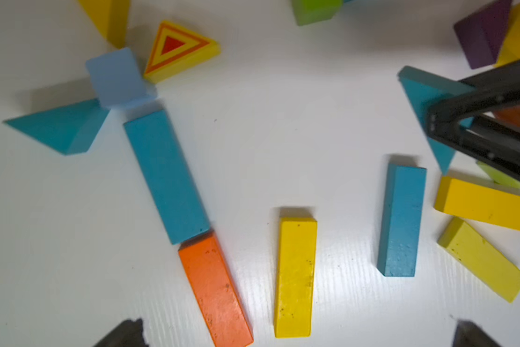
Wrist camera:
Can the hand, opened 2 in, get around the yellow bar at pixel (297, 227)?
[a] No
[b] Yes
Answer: b
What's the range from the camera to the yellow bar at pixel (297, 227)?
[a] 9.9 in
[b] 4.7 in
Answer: a
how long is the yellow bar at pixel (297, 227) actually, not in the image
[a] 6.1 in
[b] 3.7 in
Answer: b
